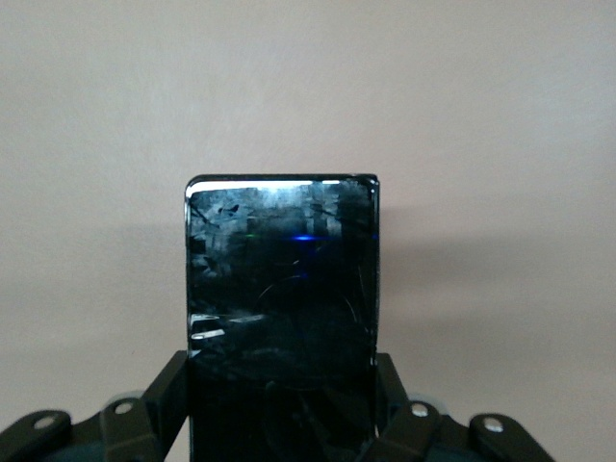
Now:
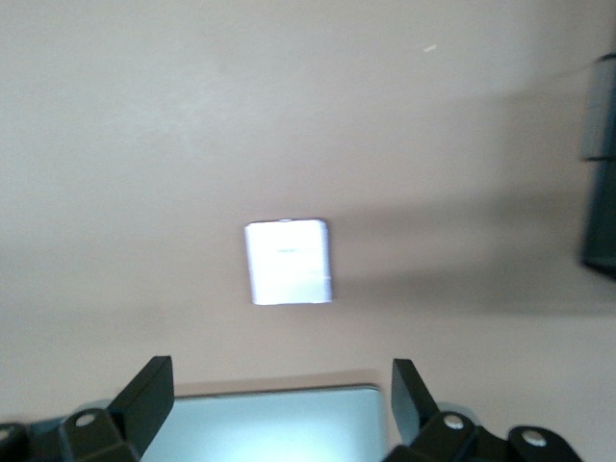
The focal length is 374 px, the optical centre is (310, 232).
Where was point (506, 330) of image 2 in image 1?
out of view
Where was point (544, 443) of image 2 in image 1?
on the gripper
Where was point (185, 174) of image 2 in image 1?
[247, 139]
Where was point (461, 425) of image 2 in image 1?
on the gripper
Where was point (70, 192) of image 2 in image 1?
[52, 166]
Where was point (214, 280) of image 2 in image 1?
hidden
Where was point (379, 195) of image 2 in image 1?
[554, 180]
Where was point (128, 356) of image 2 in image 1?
hidden
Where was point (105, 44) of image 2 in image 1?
out of view
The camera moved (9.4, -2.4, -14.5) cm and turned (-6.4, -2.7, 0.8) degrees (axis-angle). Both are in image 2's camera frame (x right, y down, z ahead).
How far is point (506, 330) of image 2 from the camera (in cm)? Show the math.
Same point in image 1: out of view, so can't triangulate
Depth by eye ≈ 38.7 cm
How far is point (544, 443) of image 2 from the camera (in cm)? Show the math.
Same point in image 1: it moves with the camera, so can't triangulate
Depth by eye ≈ 9.3 cm
